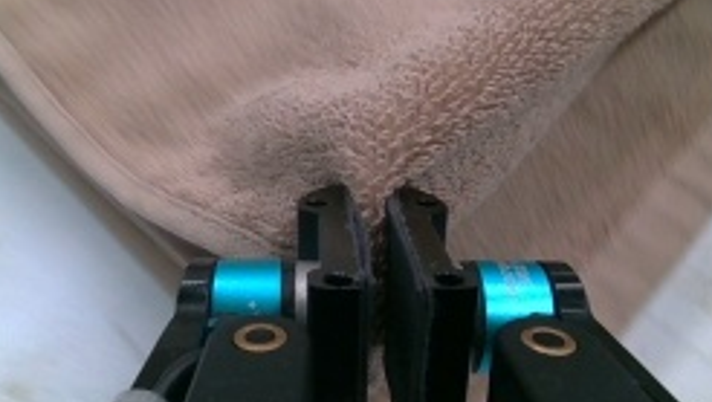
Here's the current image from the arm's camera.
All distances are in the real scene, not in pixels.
Report the point-to-point distance between point (557, 247) and point (374, 160). Reply in plain English.
Answer:
My estimate is 7.8 centimetres.
distance from camera to point (374, 160)? Reply in plain English.
Answer:
Point (374, 160) sits about 11.4 centimetres away.
depth from camera for point (502, 53)
Reply in plain English.
Answer:
Around 13.9 centimetres.
How far off is point (186, 310) from whoever took this picture? Reply in plain English.
Answer:
It's roughly 8.1 centimetres from the lens.
Point (27, 273) — depth? Reply in plain English.
Answer:
Maybe 15.4 centimetres.
the depth at point (557, 247)? Reply in plain English.
Answer:
Estimated at 17.1 centimetres.
Estimate how far from the lens point (160, 394) is. Reply in plain English.
Answer:
6.7 centimetres, roughly.
How far is point (345, 377) from me, looking through this camera? Reply in plain English.
Answer:
Roughly 8.1 centimetres.
